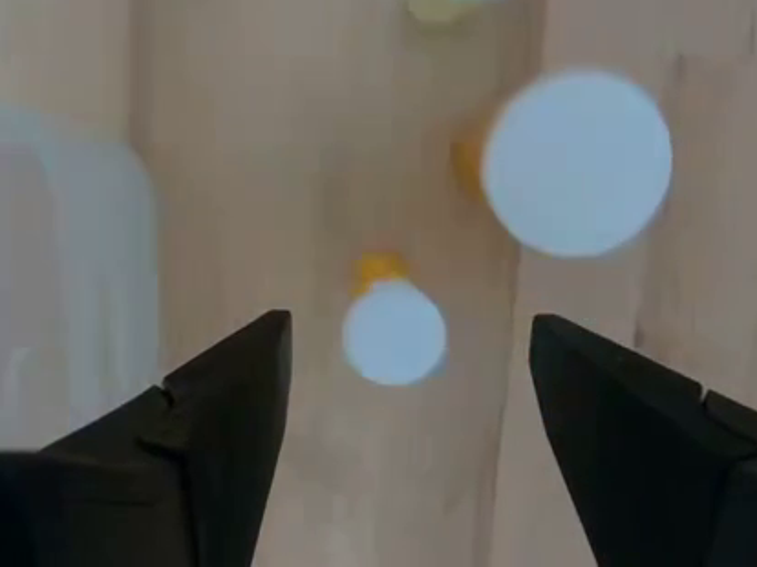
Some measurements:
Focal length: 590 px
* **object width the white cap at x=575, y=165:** 1.8 in
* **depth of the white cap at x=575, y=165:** 5.8 in
